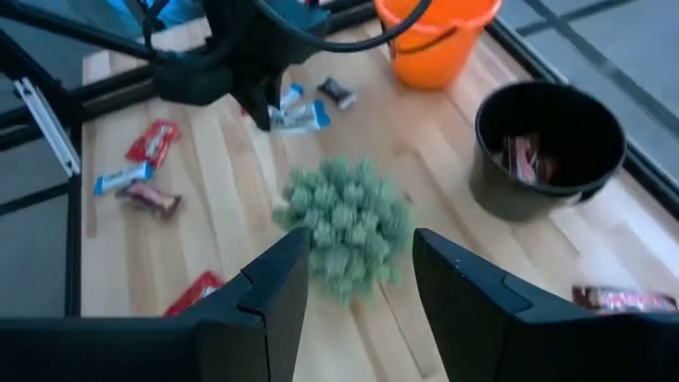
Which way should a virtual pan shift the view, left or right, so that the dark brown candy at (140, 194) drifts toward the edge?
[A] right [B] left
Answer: A
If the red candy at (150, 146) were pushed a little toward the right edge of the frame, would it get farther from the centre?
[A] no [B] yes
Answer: A
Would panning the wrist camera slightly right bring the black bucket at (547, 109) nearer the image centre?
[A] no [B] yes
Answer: B
